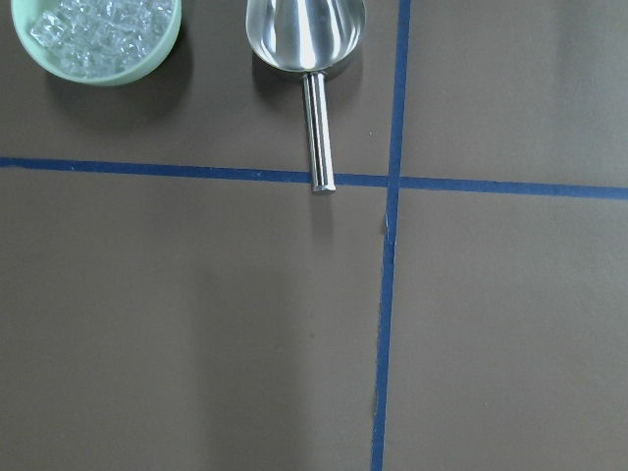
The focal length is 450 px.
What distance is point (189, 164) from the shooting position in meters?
0.40

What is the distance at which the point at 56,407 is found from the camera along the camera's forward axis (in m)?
0.41

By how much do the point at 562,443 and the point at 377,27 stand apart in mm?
390

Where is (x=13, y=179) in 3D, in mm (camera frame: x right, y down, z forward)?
(-275, -50, 412)

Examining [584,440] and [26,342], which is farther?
[26,342]

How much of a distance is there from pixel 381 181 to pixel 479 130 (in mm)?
94

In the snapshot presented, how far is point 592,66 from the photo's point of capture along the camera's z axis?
15.24 inches

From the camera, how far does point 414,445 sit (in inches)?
15.31

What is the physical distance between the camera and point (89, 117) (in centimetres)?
40.9

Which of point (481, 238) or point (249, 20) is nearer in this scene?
point (249, 20)

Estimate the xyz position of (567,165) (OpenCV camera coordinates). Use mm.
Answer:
(215, -59, 387)

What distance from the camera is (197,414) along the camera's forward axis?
15.72 inches

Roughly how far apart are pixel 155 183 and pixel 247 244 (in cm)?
9.9

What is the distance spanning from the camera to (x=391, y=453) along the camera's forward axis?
39.0 cm

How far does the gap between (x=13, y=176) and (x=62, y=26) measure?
0.14m

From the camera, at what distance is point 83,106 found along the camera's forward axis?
410mm

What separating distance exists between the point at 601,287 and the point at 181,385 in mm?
371

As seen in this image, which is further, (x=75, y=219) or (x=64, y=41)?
(x=75, y=219)

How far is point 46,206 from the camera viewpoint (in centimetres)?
41.0

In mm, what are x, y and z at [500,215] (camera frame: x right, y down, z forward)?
(159, -16, 389)

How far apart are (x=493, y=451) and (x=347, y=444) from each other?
0.405 feet
